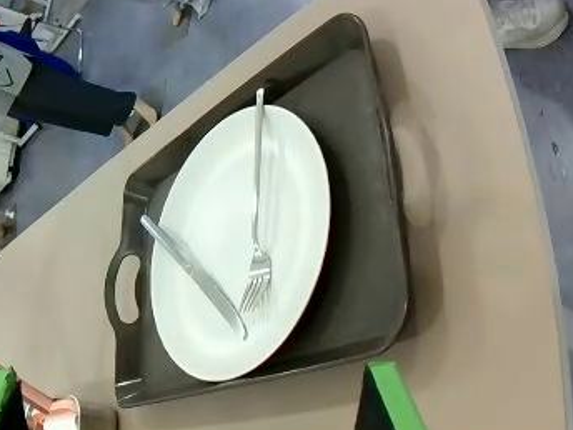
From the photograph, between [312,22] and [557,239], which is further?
[557,239]

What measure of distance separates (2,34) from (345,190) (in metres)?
2.436

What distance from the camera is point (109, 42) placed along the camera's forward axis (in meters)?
3.389

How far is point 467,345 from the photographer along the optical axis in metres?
0.372

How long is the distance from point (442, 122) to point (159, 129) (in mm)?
429

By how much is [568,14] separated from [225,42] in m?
1.458

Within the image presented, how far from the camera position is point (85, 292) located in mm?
808

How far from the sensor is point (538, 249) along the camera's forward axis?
35.2 cm

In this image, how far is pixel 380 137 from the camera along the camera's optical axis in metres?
0.451

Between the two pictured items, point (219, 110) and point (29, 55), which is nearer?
point (219, 110)

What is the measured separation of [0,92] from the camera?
7.474ft

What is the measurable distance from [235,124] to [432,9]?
0.223 metres

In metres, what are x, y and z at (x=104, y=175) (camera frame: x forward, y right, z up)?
(0.853, -0.266, 0.058)

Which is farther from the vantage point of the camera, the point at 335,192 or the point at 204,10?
the point at 204,10

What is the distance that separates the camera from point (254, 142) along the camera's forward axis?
0.561 meters

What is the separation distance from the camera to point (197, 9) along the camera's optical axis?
2.590 metres

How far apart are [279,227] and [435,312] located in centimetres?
16.7

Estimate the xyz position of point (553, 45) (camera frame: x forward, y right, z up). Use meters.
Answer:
(1.232, 0.608, 0.374)

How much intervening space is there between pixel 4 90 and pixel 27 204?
6.463 ft

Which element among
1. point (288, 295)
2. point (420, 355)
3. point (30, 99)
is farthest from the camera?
point (30, 99)

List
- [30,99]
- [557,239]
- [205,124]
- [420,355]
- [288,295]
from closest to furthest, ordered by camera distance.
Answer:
1. [420,355]
2. [288,295]
3. [205,124]
4. [557,239]
5. [30,99]

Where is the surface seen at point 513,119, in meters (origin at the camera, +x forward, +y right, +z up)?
(0.387, 0.155, 0.064)

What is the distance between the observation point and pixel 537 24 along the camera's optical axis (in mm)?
1237
